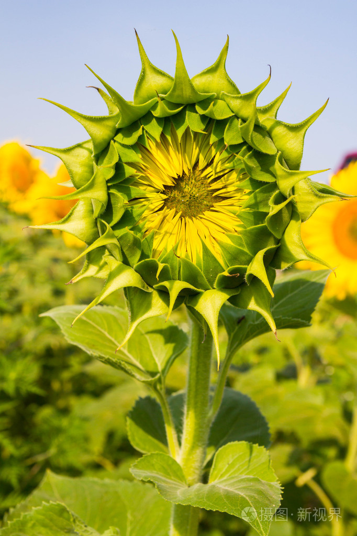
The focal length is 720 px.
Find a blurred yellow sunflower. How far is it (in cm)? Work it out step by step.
Location: (49, 205)
Endpoints: (42, 173), (68, 247)
Size in the image = √((68 - 42)² + (247 - 173)²) = 78 px
True size ≈ 9.3 cm
Depth = focal length · true size / size in the image = 720 · 9.3 / 78 = 85.8 cm
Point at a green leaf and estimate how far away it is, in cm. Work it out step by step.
Location: (111, 334)
Endpoints: (41, 315), (178, 354)
Size in the image = √((178 - 41)² + (354 - 315)²) = 142 px
True size ≈ 7.7 cm
Depth = focal length · true size / size in the image = 720 · 7.7 / 142 = 39.0 cm
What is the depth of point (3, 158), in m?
0.98
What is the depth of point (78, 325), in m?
0.39
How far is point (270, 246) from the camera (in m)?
0.32
